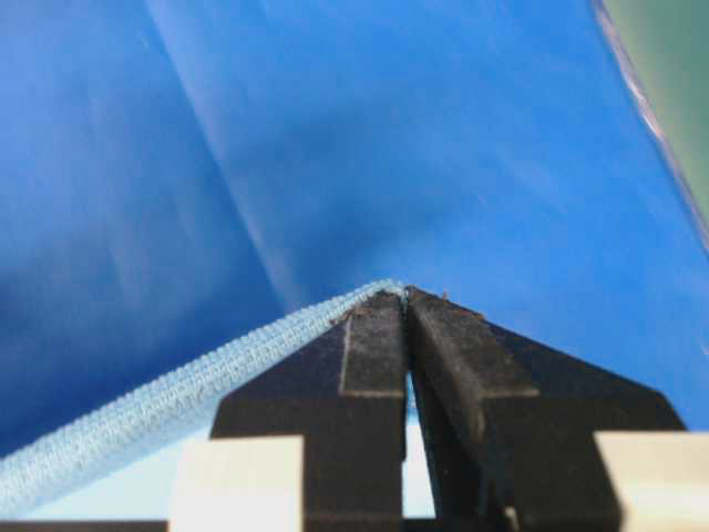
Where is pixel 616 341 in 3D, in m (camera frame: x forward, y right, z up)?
(0.273, 0.101, -0.025)

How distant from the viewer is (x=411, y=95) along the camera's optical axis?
0.272 metres

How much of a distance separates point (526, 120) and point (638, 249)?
0.067 metres

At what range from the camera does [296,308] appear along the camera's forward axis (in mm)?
252

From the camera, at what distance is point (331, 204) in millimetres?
260

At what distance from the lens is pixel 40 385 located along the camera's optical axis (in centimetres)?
23.3

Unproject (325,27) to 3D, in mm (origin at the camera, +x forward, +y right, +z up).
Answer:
(270, -9, 93)

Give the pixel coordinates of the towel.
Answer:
[167,411]

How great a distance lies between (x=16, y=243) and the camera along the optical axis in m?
0.237

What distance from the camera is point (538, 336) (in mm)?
268

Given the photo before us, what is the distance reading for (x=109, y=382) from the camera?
236 mm

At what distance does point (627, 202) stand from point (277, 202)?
0.451 feet

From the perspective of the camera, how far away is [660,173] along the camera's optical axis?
0.945ft

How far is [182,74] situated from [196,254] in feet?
0.214

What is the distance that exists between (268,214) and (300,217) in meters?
0.011
